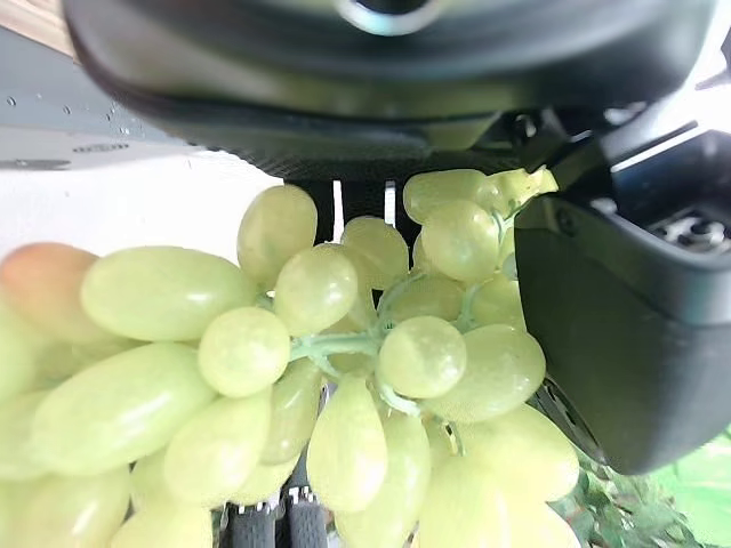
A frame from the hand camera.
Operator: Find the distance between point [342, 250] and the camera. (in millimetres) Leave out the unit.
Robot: 96
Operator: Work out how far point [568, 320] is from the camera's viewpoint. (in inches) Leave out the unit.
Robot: 2.6
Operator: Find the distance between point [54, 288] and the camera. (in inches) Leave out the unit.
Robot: 2.8
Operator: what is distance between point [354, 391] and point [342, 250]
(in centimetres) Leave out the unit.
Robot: 3.8
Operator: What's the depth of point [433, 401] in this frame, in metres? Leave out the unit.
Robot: 0.079
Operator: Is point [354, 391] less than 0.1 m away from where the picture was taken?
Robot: yes
